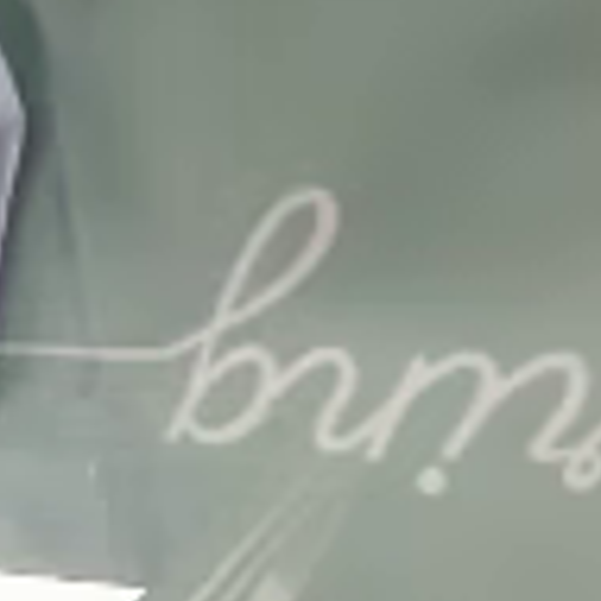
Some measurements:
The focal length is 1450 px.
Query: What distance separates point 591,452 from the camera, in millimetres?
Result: 196 millimetres
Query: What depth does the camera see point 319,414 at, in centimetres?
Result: 21.0 centimetres
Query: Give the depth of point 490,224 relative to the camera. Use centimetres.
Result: 19.0 centimetres
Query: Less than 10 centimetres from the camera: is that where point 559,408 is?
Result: nope
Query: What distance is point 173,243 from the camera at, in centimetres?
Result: 20.8 centimetres
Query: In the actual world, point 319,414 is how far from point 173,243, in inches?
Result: 1.3 inches
